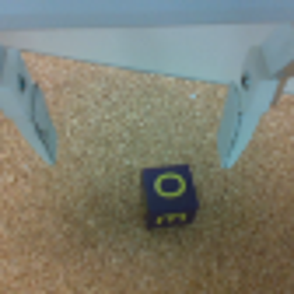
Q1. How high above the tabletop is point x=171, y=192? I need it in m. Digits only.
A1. 0.034

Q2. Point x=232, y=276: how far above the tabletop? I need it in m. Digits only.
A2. 0.000

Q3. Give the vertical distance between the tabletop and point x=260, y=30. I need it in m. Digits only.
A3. 0.018

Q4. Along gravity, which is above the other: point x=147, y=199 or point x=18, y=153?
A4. point x=147, y=199

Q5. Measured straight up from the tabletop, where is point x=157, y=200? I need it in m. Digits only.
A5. 0.034

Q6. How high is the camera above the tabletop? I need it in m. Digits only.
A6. 0.267

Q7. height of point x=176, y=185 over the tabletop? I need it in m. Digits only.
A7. 0.034

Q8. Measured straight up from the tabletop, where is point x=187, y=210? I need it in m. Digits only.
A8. 0.029

